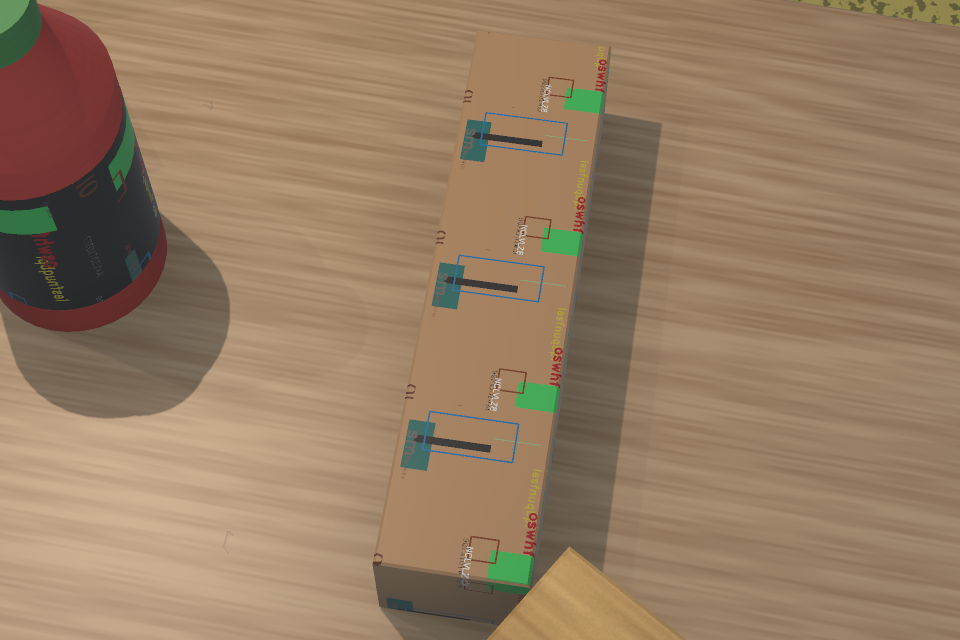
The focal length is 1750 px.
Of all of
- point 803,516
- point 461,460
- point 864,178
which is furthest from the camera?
point 864,178

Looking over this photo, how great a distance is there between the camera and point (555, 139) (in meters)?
0.555

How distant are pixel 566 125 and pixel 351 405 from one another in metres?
0.112

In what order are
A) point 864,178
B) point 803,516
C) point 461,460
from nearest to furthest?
point 461,460 → point 803,516 → point 864,178

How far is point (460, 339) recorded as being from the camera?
0.522 m

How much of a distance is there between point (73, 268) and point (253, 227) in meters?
0.073

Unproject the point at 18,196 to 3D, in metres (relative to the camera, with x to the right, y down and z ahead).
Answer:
(-0.130, -0.035, 0.494)

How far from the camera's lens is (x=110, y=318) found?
566 mm

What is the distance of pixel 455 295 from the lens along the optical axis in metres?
0.529

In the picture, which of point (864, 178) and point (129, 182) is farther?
point (864, 178)

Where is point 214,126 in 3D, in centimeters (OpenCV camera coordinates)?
(-9.1, -6.7, 60.4)

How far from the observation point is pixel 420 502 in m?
0.498

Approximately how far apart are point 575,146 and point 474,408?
9.6 cm

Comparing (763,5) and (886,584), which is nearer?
(886,584)

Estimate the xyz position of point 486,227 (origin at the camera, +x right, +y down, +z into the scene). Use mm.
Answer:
(2, -28, 540)

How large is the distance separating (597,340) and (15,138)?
0.194 meters

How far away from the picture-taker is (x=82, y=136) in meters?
0.488

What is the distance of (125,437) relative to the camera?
0.550 meters

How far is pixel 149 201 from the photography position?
55.0cm

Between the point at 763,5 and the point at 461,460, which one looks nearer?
the point at 461,460

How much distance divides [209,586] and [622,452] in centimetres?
13.3

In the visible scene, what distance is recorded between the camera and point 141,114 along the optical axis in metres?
0.607

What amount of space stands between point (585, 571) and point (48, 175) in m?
0.185
